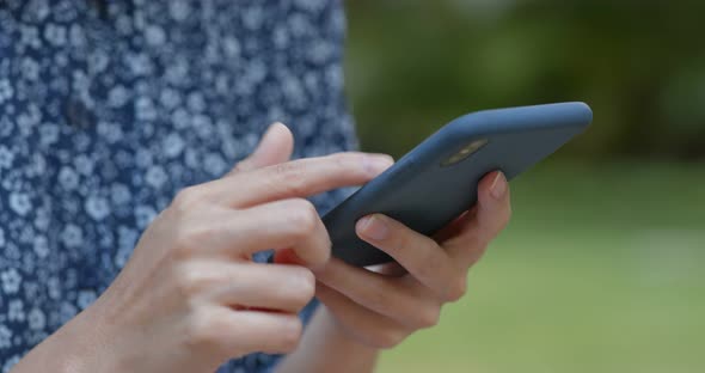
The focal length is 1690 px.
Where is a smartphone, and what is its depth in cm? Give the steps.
Position in the image: (452, 172)
Opposite edges: (330, 237), (583, 103)
Size in the image = sqrt((583 - 330)^2 + (237 - 103)^2) = 286 px
Real size ≈ 13.0 cm
Depth = focal length * real size / size in the image = 1690 * 13.0 / 286 = 76.8 cm
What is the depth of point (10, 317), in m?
0.848
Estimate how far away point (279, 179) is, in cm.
76.1
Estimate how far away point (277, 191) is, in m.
0.758
